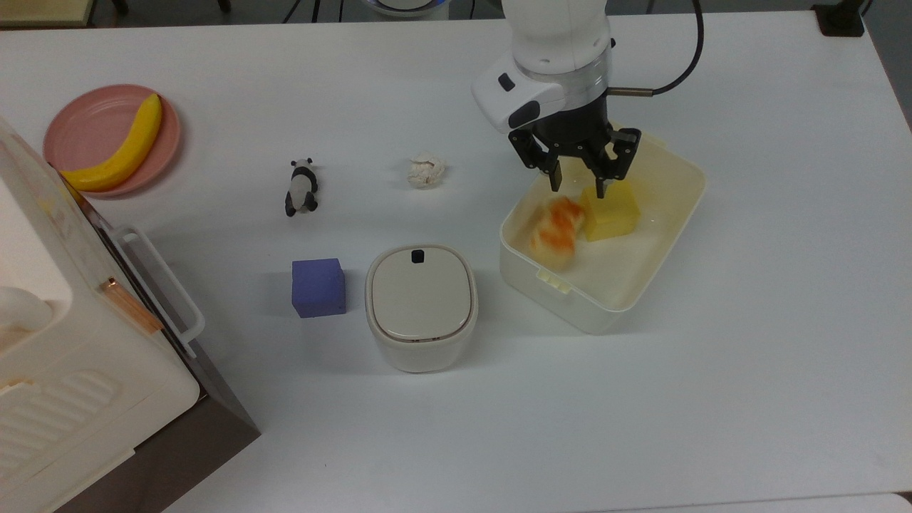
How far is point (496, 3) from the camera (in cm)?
56.3
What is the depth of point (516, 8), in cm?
50.7
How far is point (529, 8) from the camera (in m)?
0.499
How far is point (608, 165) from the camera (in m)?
0.702
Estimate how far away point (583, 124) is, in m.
0.615
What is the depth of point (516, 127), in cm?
69.6
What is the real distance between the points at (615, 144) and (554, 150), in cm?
6.3
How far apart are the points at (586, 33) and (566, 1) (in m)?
0.044
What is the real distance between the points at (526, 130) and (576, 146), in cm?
6.2
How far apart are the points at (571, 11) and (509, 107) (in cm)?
10.1
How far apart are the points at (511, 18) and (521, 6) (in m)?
0.024
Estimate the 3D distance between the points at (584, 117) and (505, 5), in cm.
14.2
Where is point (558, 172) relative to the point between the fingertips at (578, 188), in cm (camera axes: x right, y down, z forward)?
-2.5, -1.8, -0.5
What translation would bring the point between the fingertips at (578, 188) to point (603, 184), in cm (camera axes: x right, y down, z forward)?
2.1, -0.1, -3.3
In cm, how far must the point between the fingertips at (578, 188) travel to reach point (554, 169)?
4.4
